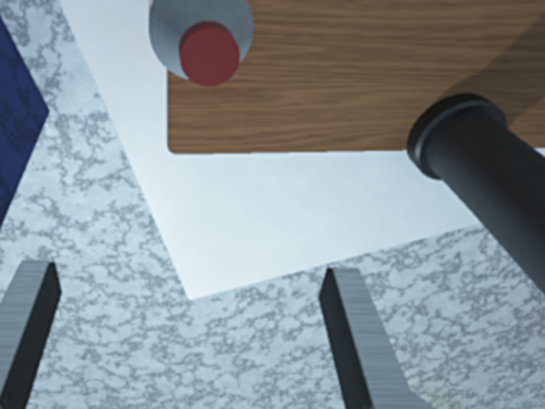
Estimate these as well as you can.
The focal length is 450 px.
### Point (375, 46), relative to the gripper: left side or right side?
right

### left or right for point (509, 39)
right

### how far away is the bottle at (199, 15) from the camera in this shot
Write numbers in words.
twenty-three centimetres

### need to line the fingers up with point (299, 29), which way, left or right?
right

